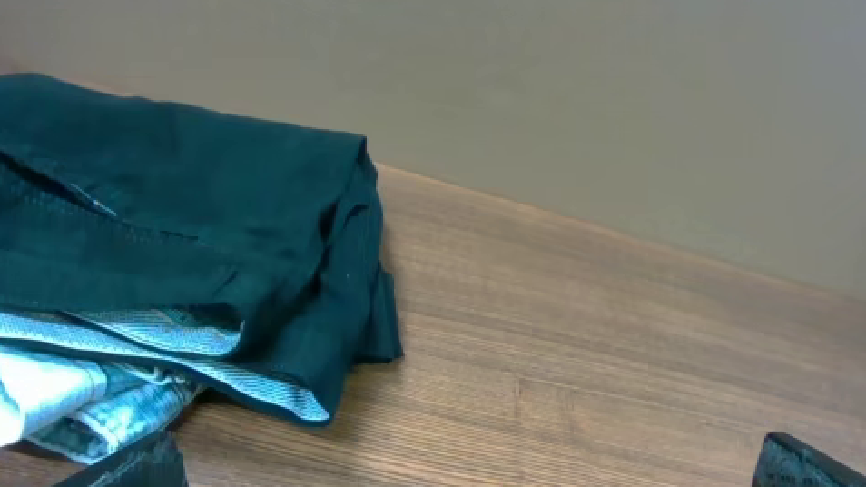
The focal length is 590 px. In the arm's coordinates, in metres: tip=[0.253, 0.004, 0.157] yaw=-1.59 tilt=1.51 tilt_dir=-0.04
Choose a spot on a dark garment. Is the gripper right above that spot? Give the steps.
Dark garment: at (88, 200)
Going straight down, the gripper lands: below the image
Gap right in the image ≈ -0.178 m
Gap up in the image ≈ 0.214 m
Image right, in the arm's axes = (cos(yaw), sin(yaw)) = (cos(-1.59), sin(-1.59)) = (-0.019, -1.000)
Image up, in the arm's axes = (-sin(yaw), cos(yaw)) = (1.000, -0.019)
Move = gap right × image right + gap up × image up = -0.178 × (-0.019, -1.000) + 0.214 × (1.000, -0.019) = (0.217, 0.174) m
Goal = tip + move = (0.253, 0.004) + (0.217, 0.174) = (0.470, 0.178) m
Distance to move = √(0.217² + 0.174²) = 0.278 m
Lined up (within 0.02 m)? 0.278 ≥ 0.02, so no
